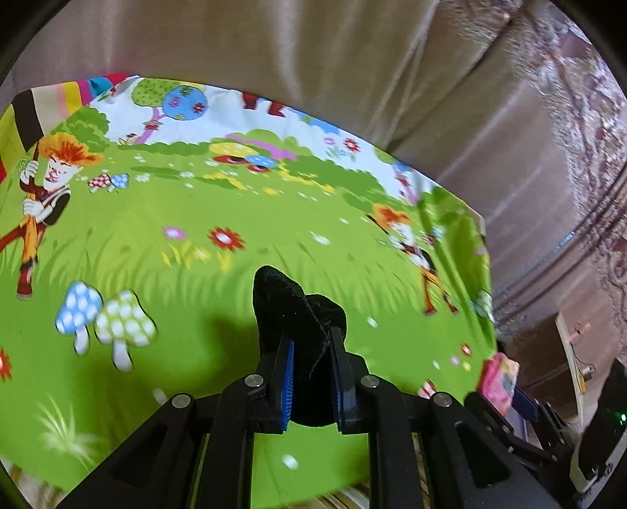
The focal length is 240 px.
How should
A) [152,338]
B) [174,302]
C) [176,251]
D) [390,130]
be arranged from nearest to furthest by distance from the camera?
1. [152,338]
2. [174,302]
3. [176,251]
4. [390,130]

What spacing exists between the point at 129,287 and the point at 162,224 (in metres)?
0.08

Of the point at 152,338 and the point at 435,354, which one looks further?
the point at 435,354

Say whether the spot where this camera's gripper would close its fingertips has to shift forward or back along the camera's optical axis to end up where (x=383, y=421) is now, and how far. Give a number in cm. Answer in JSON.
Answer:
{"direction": "back", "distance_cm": 7.7}

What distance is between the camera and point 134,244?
0.19 meters

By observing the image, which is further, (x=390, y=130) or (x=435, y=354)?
(x=390, y=130)

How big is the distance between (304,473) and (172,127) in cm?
53.7

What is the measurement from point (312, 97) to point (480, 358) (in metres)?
0.61

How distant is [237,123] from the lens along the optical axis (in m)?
0.41

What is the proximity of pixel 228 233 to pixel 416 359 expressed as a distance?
0.27m

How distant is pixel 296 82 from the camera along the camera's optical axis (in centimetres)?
38.4

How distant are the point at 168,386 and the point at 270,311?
114 millimetres

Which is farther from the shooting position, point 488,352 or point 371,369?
point 488,352

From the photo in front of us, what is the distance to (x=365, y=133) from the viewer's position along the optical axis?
524 mm

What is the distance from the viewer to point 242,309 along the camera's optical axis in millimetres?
213

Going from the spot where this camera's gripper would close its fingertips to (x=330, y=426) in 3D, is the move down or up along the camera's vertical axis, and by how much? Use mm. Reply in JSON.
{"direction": "down", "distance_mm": 100}

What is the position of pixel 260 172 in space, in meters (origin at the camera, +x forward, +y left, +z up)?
(0.359, 0.077, 0.157)

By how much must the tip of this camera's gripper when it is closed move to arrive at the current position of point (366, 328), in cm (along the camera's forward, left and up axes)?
(13.2, -6.5, -3.1)

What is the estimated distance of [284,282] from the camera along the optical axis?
0.12 m

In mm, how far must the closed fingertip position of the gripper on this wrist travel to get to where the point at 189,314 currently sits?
115

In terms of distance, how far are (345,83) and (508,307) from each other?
69.28 inches

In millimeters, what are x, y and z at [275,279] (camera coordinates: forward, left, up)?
(122, 17, -5)

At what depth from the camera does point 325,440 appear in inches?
6.63

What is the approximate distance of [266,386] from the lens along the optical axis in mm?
71

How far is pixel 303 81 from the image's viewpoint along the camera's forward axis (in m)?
0.38

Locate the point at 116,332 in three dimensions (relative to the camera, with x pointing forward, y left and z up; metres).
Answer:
(0.144, 0.155, -0.050)

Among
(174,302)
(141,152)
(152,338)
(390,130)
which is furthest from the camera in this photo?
(390,130)
